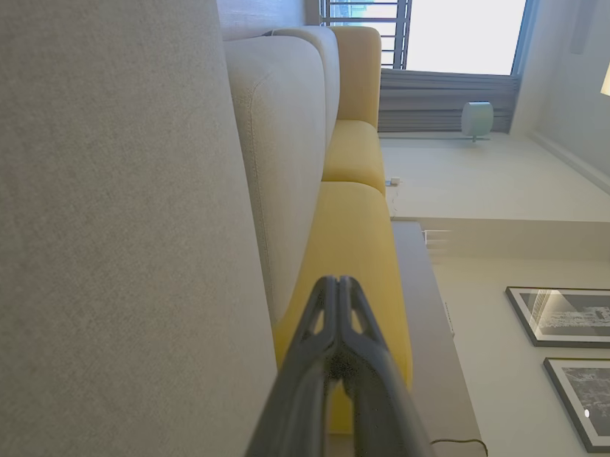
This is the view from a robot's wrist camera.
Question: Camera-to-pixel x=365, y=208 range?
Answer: 1.516 m

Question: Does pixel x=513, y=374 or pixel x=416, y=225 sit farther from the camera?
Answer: pixel x=416, y=225

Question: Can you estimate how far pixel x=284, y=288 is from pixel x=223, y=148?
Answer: 0.520 m

